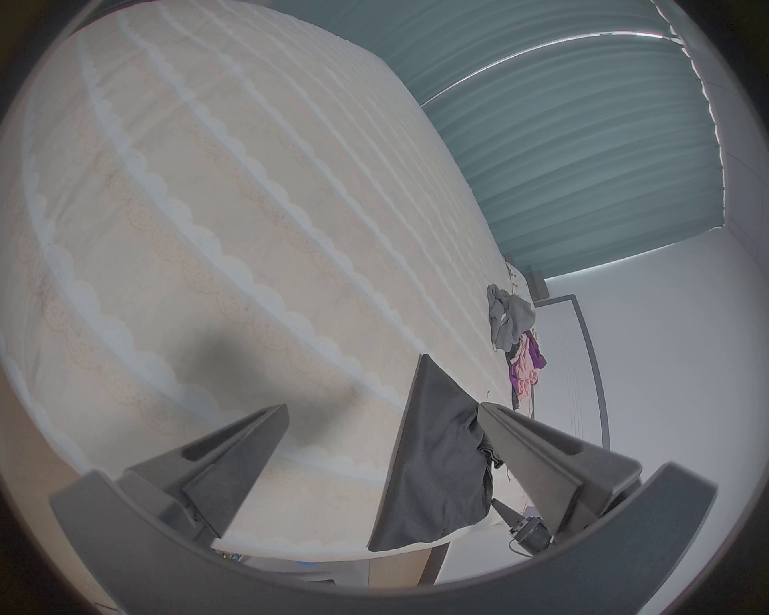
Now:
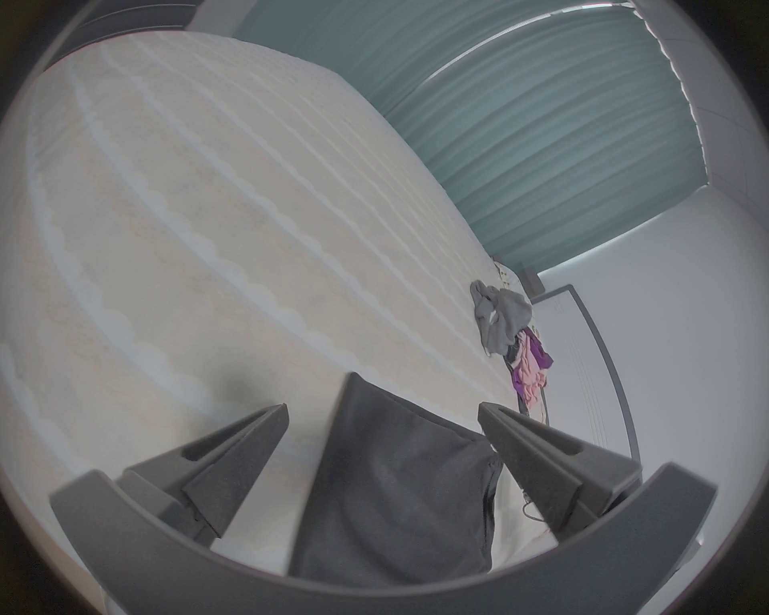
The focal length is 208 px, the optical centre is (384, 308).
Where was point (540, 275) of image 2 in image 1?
[546, 281]
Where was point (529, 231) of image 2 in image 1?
[542, 238]
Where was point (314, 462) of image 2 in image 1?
[406, 411]
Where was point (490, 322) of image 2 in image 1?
[501, 323]
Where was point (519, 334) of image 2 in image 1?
[521, 335]
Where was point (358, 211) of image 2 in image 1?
[421, 227]
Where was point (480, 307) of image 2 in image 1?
[493, 308]
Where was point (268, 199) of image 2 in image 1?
[372, 221]
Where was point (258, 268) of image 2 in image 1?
[376, 280]
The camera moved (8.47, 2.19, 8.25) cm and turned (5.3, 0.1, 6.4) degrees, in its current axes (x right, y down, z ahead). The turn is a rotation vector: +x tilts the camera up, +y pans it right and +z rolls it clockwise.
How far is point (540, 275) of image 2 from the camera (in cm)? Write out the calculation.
Same point in image 1: (546, 281)
Lens distortion: too large to triangulate
Depth ≈ 150.3 cm
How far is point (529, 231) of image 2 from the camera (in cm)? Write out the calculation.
Same point in image 1: (542, 238)
Lens distortion: too large to triangulate
Depth ≈ 133.0 cm
